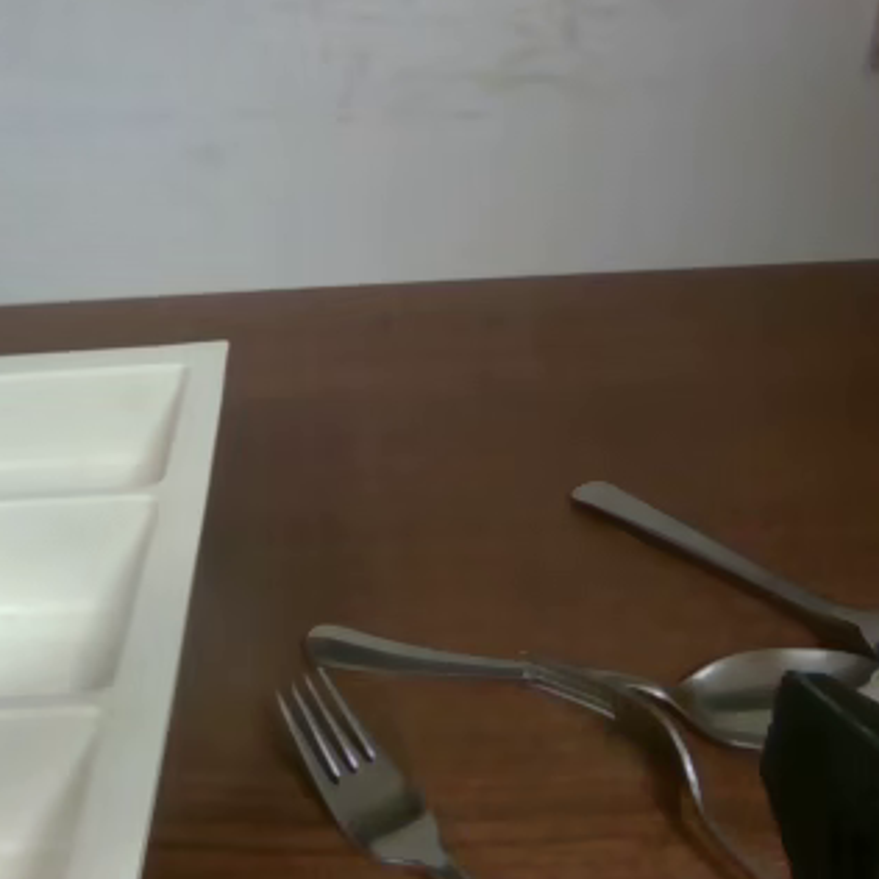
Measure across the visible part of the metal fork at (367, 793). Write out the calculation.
True size ~ 2.5 cm
Opposite edges: (334, 819), (398, 771)
Size in the image = sqrt((398 - 334)**2 + (819 - 771)**2) = 80 px
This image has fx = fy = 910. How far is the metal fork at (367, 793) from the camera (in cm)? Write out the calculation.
Depth = focal length * true size / size in the image = 910 * 2.5 / 80 = 28.4 cm
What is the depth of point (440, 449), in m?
0.443
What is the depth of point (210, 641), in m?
0.340
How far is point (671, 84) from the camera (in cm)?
57.4
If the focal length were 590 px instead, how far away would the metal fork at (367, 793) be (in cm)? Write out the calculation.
Depth = focal length * true size / size in the image = 590 * 2.5 / 80 = 18.4 cm
